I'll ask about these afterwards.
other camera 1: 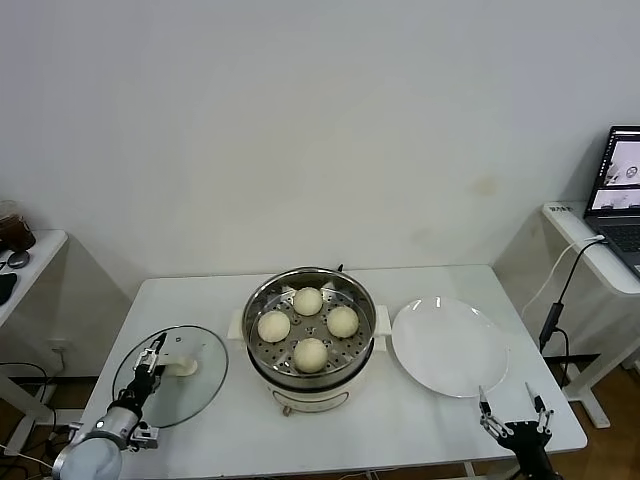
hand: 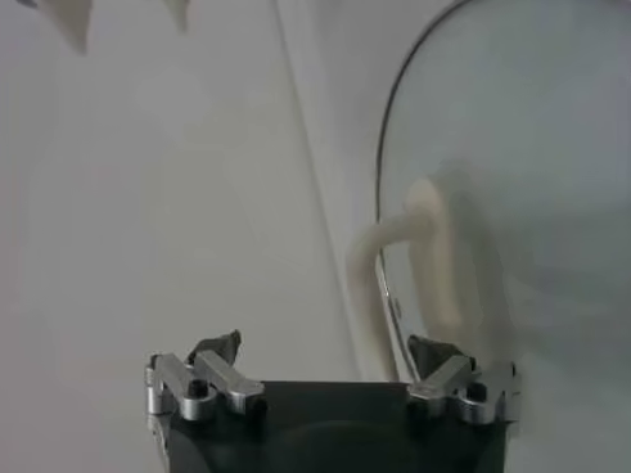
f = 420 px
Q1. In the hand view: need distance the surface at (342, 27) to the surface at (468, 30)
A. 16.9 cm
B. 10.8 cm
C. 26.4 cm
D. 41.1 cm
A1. A.

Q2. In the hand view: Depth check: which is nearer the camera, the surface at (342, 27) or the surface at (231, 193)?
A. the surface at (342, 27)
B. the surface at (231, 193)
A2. A.

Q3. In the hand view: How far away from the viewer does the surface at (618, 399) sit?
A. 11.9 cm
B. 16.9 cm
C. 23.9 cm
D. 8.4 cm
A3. B.

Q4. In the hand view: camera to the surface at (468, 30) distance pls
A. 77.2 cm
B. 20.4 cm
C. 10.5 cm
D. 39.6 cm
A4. B.

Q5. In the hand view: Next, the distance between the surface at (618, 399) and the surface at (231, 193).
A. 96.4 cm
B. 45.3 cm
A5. B.

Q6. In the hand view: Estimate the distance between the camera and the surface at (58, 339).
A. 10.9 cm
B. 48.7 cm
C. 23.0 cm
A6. B.

